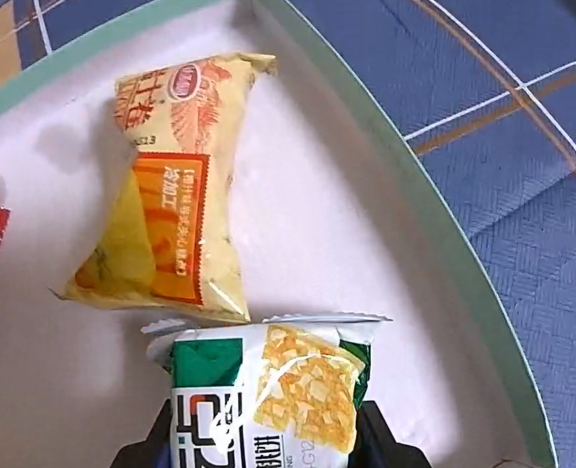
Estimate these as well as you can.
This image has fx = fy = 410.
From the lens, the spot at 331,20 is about 18.8 cm away.
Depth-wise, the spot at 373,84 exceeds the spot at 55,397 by 4.6 cm.
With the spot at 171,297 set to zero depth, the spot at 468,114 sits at 5.6 cm.
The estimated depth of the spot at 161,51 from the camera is 17.9 cm.
